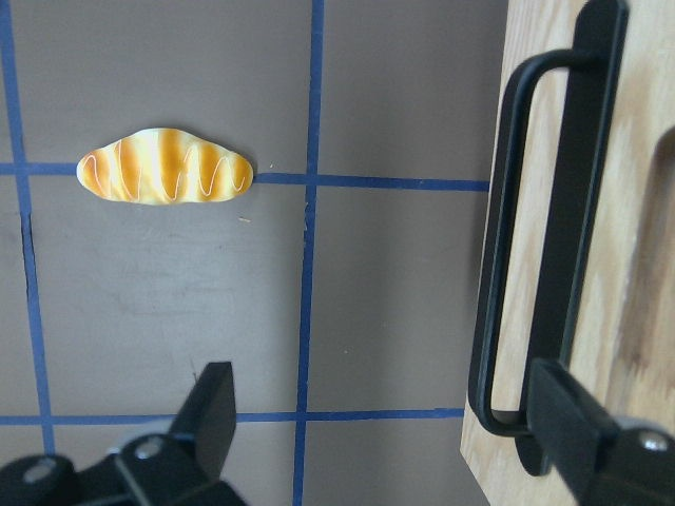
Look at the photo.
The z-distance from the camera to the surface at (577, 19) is 23.6 cm.
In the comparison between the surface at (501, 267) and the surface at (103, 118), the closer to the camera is the surface at (501, 267).
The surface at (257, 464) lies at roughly 49.6 cm from the camera.
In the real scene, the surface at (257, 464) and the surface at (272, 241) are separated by 23.1 cm, point to point.
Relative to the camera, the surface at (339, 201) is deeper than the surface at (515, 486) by 14.9 cm.
